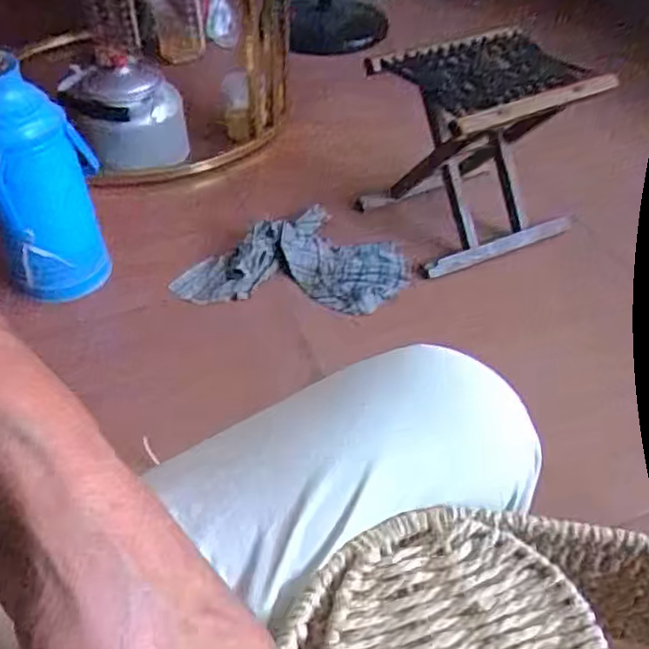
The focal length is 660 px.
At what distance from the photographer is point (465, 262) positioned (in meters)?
1.144

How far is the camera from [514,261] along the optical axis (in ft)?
3.787

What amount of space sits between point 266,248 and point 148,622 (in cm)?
97.8

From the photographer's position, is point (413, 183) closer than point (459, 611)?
No

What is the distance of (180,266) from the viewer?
3.945ft

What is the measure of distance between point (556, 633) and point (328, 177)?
1180mm

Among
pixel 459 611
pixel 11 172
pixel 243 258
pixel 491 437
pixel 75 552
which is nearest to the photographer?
pixel 75 552

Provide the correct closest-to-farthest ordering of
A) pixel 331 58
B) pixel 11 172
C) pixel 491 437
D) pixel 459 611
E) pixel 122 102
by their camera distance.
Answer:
1. pixel 459 611
2. pixel 491 437
3. pixel 11 172
4. pixel 122 102
5. pixel 331 58

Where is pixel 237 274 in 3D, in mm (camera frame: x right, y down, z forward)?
(-146, -85, 1115)

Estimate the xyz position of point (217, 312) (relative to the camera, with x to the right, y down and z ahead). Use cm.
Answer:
(-18.1, -2.0, 111.8)

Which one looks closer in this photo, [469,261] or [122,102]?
[469,261]

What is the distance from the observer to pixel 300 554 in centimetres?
29.1

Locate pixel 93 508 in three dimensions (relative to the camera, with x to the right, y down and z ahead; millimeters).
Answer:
(-70, 55, 199)

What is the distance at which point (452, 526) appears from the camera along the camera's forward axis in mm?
302

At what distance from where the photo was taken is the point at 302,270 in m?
1.142

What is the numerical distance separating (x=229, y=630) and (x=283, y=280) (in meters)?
0.933

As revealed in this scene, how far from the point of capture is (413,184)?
1.243 meters

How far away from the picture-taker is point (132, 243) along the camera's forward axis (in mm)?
1239

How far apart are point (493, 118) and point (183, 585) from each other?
0.945 meters

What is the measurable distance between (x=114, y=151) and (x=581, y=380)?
989 millimetres

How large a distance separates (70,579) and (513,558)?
7.54 inches

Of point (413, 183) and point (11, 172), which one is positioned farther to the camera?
point (413, 183)

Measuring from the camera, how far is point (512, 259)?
1155mm
